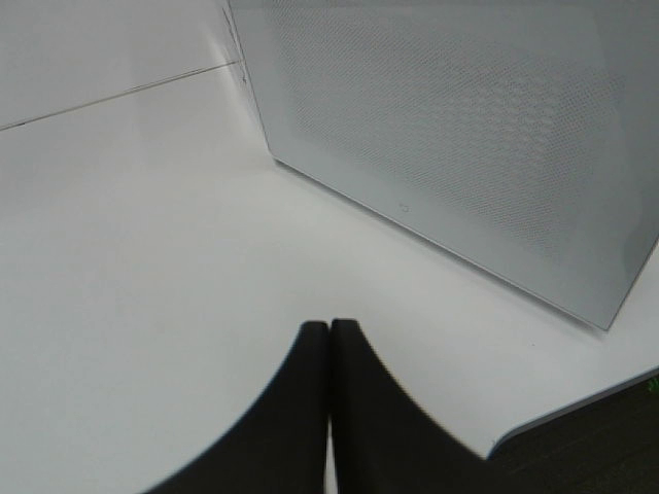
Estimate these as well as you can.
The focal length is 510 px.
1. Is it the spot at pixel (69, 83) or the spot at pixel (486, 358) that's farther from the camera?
The spot at pixel (69, 83)
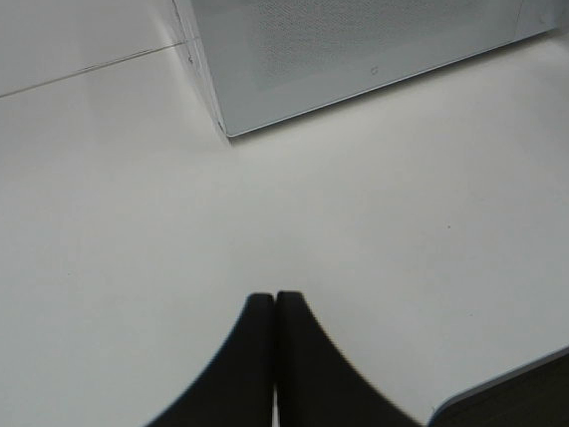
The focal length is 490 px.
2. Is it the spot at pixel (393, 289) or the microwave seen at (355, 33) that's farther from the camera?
The microwave seen at (355, 33)
